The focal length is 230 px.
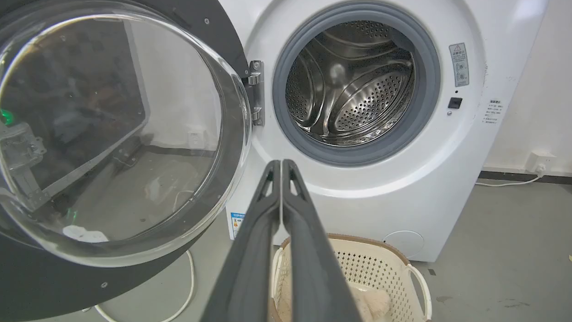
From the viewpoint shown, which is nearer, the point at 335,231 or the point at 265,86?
the point at 265,86

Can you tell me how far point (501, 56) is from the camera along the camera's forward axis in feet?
1.215

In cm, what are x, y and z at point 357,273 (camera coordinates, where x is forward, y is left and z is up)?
(58.4, -18.5, -29.0)

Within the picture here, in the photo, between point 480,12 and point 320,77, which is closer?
point 480,12

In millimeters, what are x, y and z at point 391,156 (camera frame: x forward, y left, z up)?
(515, -243, 10)

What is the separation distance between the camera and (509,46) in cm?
36.1

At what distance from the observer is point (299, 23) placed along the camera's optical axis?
41.3 cm

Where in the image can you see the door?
(109, 131)

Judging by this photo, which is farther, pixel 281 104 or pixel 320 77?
pixel 320 77

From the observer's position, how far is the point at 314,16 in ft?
1.331

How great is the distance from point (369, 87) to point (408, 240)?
0.512 m

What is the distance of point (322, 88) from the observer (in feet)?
2.673

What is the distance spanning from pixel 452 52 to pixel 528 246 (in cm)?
76.7

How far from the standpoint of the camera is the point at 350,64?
2.502ft

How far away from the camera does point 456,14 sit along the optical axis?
36.4 cm

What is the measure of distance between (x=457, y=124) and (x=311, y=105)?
0.492m

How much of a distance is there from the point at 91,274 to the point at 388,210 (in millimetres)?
577

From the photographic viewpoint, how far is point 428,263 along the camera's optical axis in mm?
667
